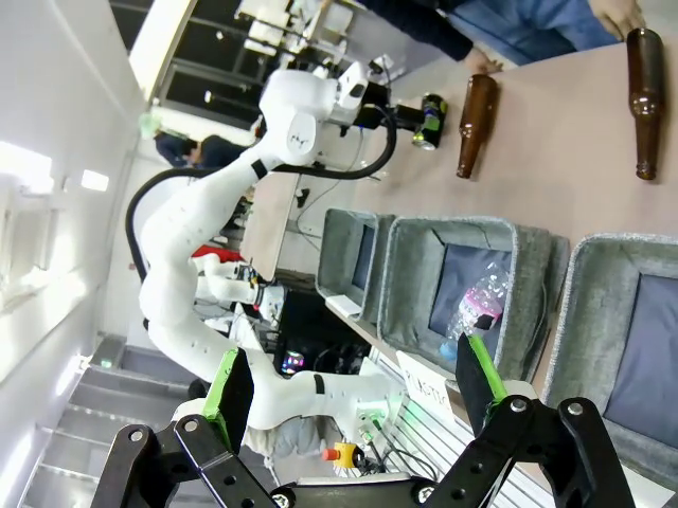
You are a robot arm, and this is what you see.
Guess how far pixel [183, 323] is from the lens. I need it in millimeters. It's about 689mm away.
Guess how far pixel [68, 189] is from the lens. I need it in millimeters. It's about 2943mm away.
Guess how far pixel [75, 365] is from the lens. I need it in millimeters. It's about 3788mm away.
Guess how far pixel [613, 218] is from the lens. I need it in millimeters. It's about 382mm away.
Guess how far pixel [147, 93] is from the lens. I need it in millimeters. It's about 4381mm away.
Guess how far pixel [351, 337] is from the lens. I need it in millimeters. It's about 2351mm away.
